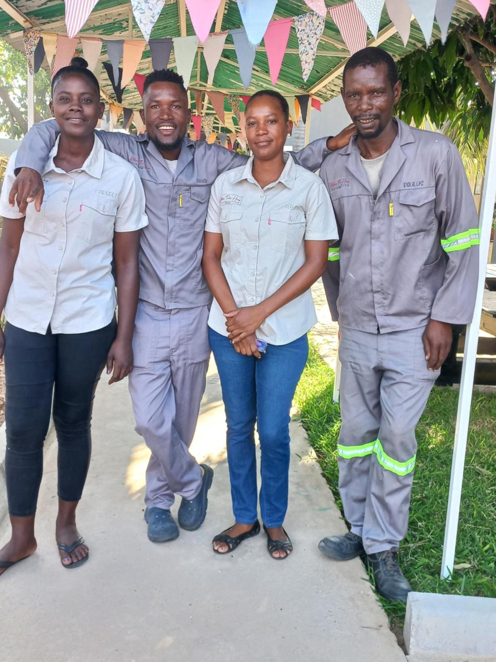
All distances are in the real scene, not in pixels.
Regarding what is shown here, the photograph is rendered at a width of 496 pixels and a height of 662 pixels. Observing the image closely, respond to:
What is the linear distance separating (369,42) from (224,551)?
3517mm

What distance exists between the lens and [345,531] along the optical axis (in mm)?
3111

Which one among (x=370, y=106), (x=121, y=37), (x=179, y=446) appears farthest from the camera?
(x=121, y=37)

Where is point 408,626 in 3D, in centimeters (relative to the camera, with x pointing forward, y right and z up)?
(228, 60, -109)

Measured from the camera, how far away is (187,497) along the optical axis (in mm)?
3100

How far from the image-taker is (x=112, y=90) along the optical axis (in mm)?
7362

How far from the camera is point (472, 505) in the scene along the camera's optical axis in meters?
3.45

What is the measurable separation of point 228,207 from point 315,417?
2.35 m

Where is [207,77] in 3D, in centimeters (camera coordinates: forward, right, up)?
(794, -53, 327)

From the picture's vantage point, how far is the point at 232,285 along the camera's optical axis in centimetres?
270

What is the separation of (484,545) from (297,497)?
39.2 inches

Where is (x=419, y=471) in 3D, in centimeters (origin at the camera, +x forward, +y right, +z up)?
(382, 106, -87)

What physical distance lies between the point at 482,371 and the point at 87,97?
4186mm

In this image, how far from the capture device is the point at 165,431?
9.44 ft

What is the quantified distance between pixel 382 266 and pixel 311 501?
1.50m

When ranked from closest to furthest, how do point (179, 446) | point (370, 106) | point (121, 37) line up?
point (370, 106)
point (179, 446)
point (121, 37)

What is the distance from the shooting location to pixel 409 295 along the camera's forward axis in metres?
2.58

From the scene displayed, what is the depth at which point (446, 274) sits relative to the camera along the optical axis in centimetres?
251

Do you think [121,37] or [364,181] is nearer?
[364,181]

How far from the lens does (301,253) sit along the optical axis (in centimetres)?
268

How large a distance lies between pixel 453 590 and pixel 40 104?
129 ft

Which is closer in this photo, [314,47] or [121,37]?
[314,47]

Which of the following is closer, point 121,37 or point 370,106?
point 370,106
